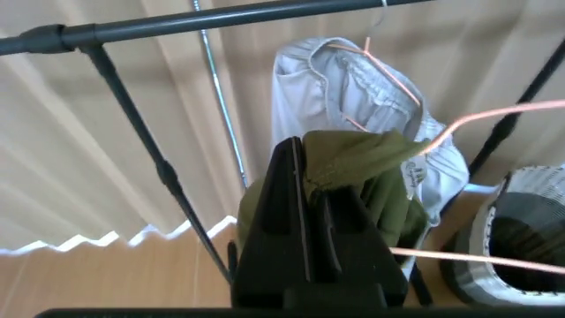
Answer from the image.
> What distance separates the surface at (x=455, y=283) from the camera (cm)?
106.0 cm
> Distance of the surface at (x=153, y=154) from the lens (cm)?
52.6 cm
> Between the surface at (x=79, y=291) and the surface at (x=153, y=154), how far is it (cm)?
114.4 cm
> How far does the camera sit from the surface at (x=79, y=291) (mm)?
1253 mm
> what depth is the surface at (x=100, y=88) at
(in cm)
73.0 cm
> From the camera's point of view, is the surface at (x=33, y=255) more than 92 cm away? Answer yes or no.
yes
